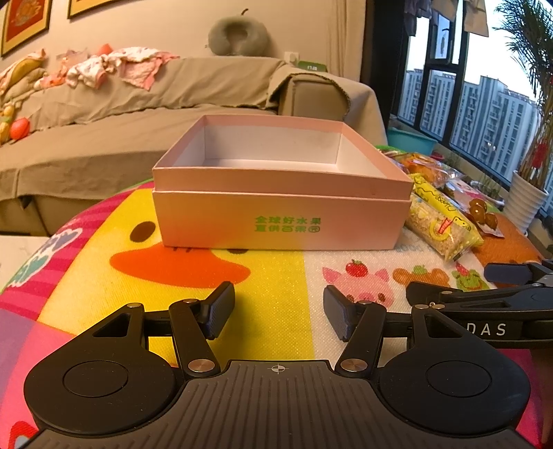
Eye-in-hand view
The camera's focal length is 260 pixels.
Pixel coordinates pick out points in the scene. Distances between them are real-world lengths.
Let me check the distance from the point at (385, 292) to the point at (365, 324).
Straight line: 10.4 cm.

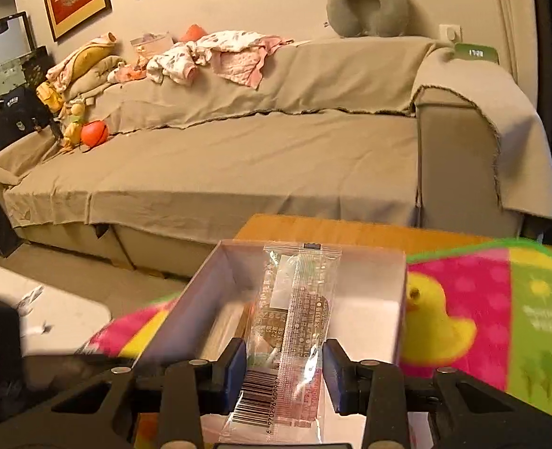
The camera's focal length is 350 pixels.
Let me check the distance from the point at (73, 442) to the point at (67, 231).
Straight line: 174.4 cm.

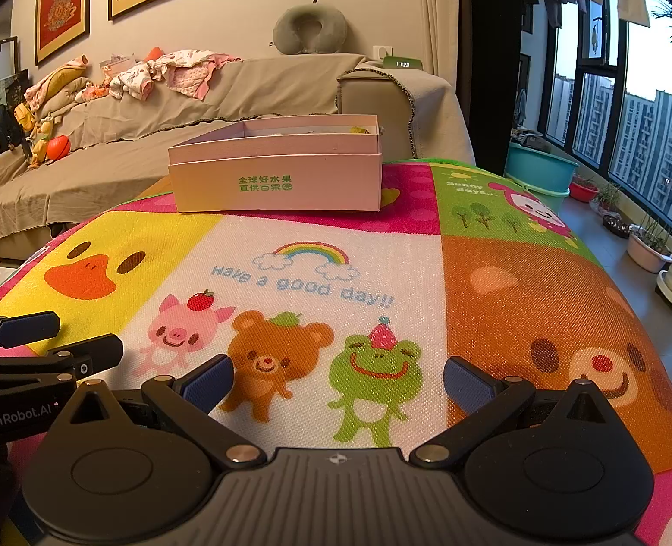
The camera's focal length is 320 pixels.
Let me check the distance from the point at (117, 121) to the point at (585, 260).
Straight line: 192.4 cm.

